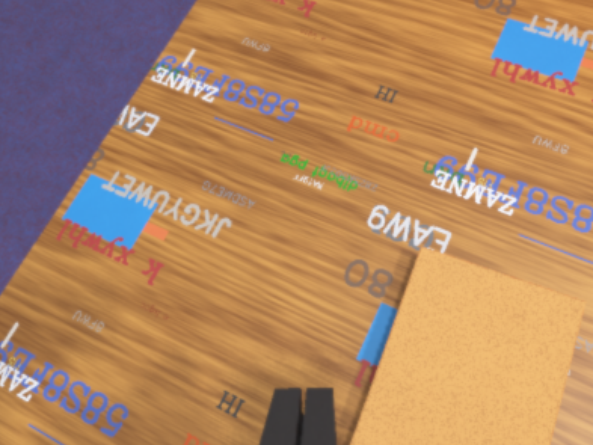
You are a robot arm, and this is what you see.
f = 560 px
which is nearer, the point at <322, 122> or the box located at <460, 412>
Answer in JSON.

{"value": "box located at <460, 412>"}

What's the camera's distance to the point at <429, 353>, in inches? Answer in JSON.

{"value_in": 9.7}

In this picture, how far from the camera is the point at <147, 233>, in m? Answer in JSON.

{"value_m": 0.323}

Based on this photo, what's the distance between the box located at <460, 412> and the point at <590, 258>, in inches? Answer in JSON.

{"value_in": 4.1}

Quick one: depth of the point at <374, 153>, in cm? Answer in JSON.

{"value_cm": 30.9}

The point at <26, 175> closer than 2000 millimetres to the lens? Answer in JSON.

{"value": true}

